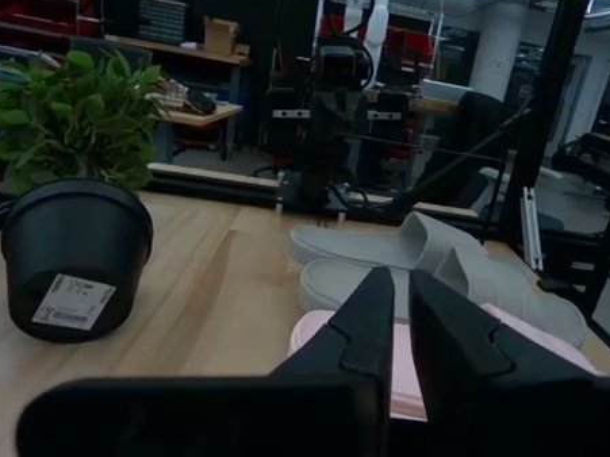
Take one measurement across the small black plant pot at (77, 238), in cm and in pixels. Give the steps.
True size ≈ 13.8 cm
Opposite edges: (77, 179), (77, 341)
Size in pixels = 341 - 179 = 162 px
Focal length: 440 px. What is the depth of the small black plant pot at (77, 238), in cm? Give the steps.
Distance from the camera = focal length * true size / size in pixels = 440 * 13.8 / 162 = 37.5 cm
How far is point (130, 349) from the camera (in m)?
0.366
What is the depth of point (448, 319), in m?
0.077
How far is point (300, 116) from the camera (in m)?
0.590
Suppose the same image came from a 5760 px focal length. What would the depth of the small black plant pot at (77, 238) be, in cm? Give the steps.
Distance from the camera = focal length * true size / size in pixels = 5760 * 13.8 / 162 = 490.7 cm
